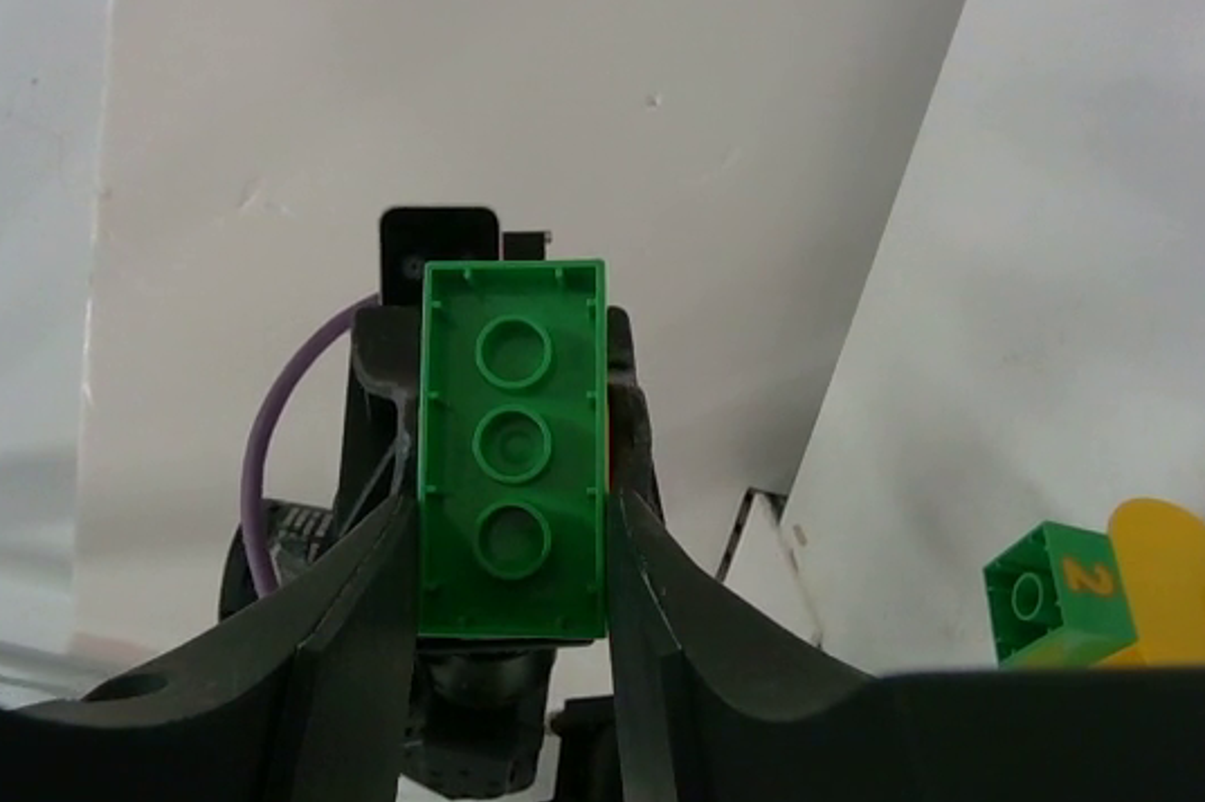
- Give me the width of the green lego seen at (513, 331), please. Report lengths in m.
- roughly 0.031 m
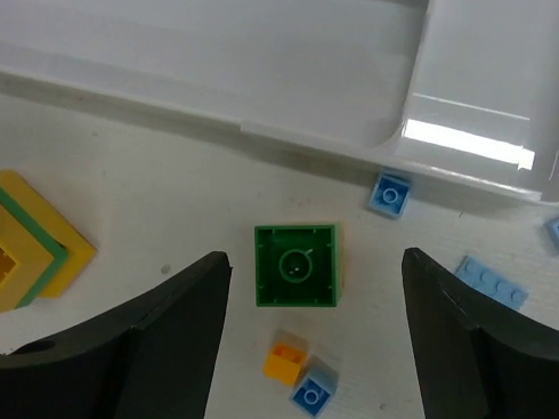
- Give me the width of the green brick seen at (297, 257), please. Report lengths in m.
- roughly 0.033 m
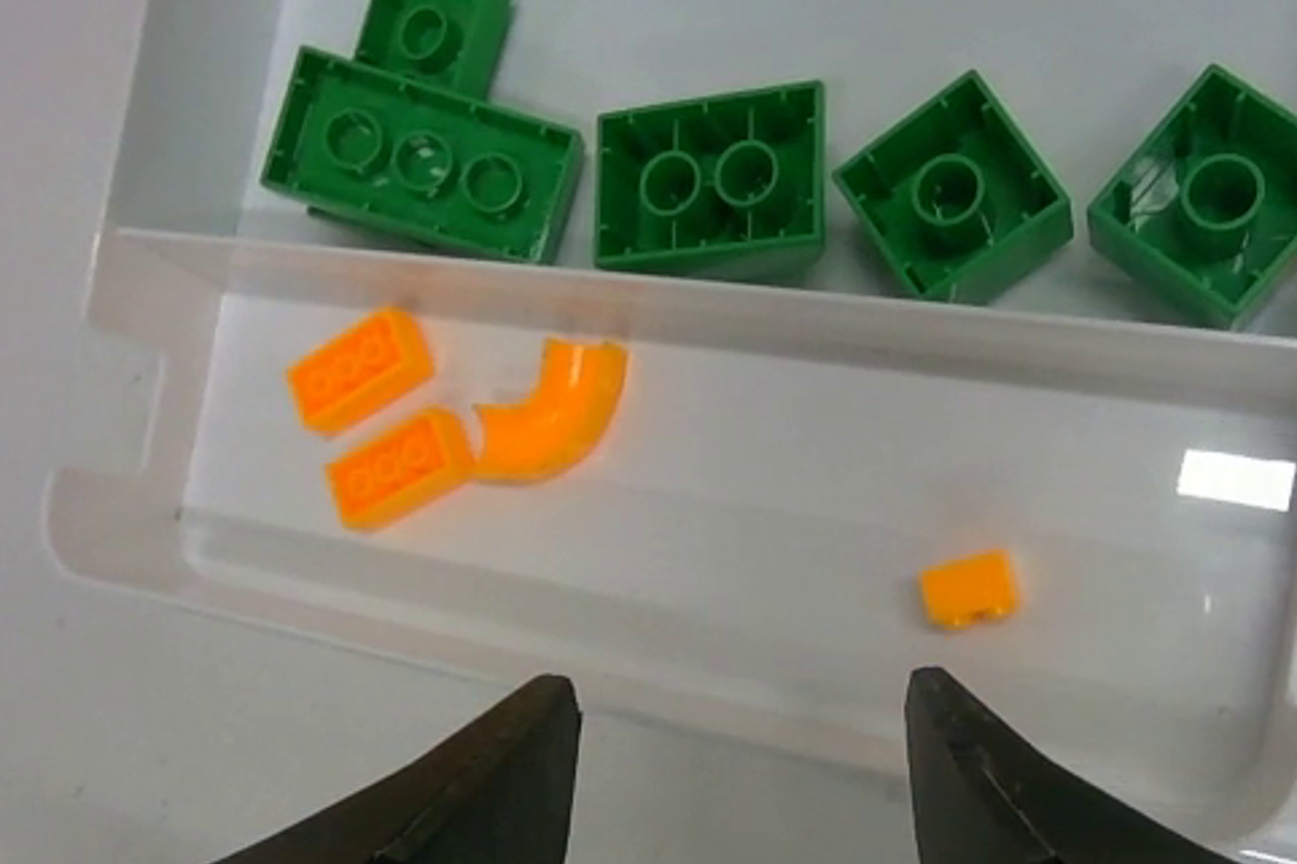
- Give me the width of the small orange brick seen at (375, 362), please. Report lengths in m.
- roughly 0.019 m
